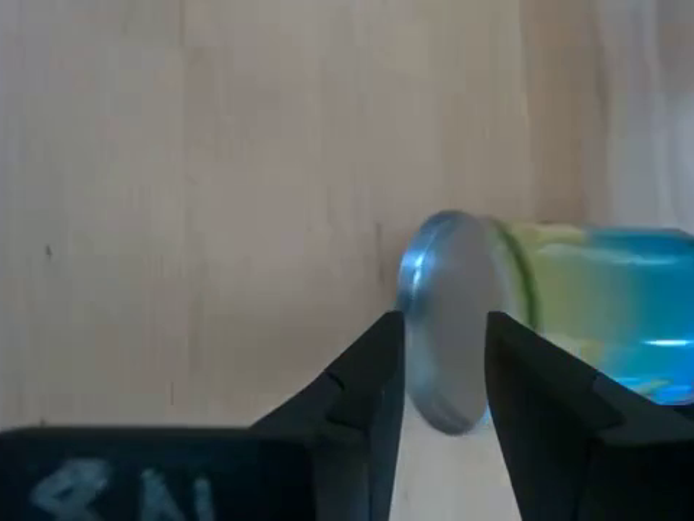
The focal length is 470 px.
[INFO] the can seen at (629, 294) L/R: right
[INFO] depth to the can seen at (629, 294): 0.13 metres
